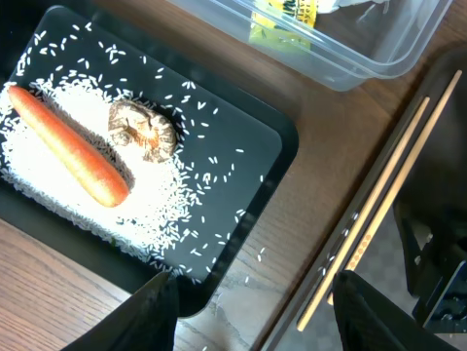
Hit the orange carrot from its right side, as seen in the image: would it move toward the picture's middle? No.
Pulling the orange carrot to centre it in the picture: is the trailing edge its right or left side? Left.
